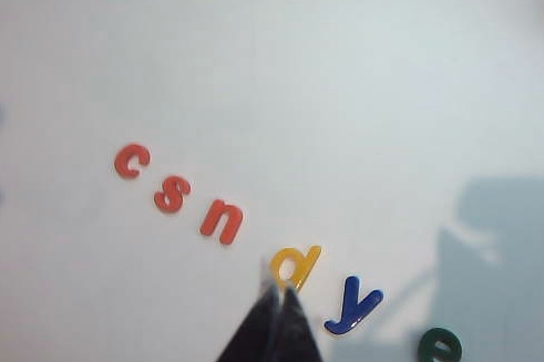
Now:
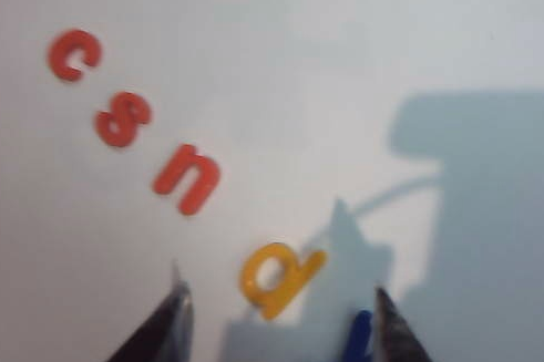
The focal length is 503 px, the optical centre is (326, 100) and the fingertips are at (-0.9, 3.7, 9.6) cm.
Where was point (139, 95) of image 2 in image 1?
[181, 177]
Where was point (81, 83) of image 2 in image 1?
[138, 177]
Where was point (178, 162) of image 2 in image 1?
[214, 212]
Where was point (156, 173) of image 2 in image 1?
[200, 222]
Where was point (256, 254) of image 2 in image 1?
[275, 258]
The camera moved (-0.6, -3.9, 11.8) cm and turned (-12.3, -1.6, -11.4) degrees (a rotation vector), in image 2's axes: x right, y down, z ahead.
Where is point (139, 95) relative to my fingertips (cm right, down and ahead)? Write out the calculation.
Match in image 1: (181, 177)
Lens distortion: small
With the camera's turn undone = (181, 177) rotated by (12.3, 1.6, 11.4) degrees = (195, 40)
Shift in x = 195 − 139 = 56 px
Pixels from centre = 195 − 326 = -131 px
Depth = (focal length × move right − pixels from centre × move ahead) / shift = (503 × (-0.6) − (-131) × 11.8) / 56 = (-301.8 − (-1545.8)) / 56 = 1244 / 56 = 22.2 cm
Right of the camera = (x − centre x) × depth / focal length = (139 − 326) × 22.2 / 503 = -8.3 cm
Down from the camera = (y − centre y) × depth / focal length = (95 − 100) × 22.2 / 503 = -0.2 cm
Offset = (right, down, depth) − fingertips = (-8.3, -0.2, 22.2) − (-0.9, 3.7, 9.6) = (-7.4, -3.9, 12.6) cm
If I closed now, would that point be between the fingertips? no
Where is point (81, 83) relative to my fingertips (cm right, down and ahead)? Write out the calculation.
Match in image 1: (138, 177)
Lens distortion: small
With the camera's turn undone = (138, 177) rotated by (12.3, 1.6, 11.4) degrees = (153, 32)
Shift in x = 153 − 81 = 72 px
Pixels from centre = 153 − 326 = -173 px
Depth = (focal length × move right − pixels from centre × move ahead) / shift = (503 × (-0.6) − (-173) × 11.8) / 72 = (-301.8 − (-2041.4)) / 72 = 1739.6 / 72 = 24.2 cm
Right of the camera = (x − centre x) × depth / focal length = (81 − 326) × 24.2 / 503 = -11.8 cm
Down from the camera = (y − centre y) × depth / focal length = (83 − 100) × 24.2 / 503 = -0.8 cm
Offset = (right, down, depth) − fingertips = (-11.8, -0.8, 24.2) − (-0.9, 3.7, 9.6) = (-10.9, -4.5, 14.6) cm
If I closed now, would that point be between the fingertips? no
